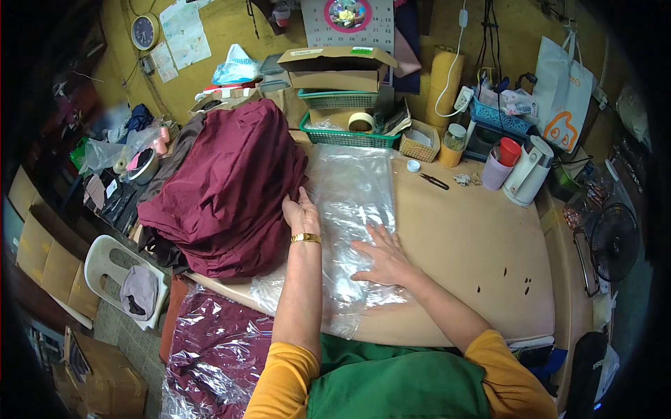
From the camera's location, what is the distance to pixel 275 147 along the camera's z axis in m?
0.43

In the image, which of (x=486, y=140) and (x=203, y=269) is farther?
(x=486, y=140)

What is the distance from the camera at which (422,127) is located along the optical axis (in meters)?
0.67

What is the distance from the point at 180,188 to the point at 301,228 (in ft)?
0.93

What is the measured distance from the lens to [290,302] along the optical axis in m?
0.33

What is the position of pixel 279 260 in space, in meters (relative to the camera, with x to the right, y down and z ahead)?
(-0.122, 0.108, 0.474)

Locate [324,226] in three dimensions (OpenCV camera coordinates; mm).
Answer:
(-20, 35, 538)

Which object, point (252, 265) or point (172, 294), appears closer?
point (252, 265)

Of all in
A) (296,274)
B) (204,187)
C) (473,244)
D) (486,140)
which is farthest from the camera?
(486,140)

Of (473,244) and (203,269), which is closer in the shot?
(203,269)

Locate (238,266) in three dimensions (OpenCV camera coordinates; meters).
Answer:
(-0.194, 0.111, 0.403)

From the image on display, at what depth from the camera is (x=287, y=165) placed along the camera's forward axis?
0.48m

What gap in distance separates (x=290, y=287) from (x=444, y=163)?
1.999ft

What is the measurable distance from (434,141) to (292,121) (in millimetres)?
520

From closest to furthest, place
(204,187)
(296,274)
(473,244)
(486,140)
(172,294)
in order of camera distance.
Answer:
(296,274), (204,187), (473,244), (172,294), (486,140)

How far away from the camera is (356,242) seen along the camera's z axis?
0.50m

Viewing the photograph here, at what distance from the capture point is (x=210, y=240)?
1.276 feet

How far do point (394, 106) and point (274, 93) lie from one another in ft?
1.42

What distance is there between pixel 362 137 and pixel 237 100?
0.50m

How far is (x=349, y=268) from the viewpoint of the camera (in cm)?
47.6

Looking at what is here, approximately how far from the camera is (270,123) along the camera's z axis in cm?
42.5

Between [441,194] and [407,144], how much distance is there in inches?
7.42

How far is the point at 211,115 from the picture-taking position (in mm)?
467
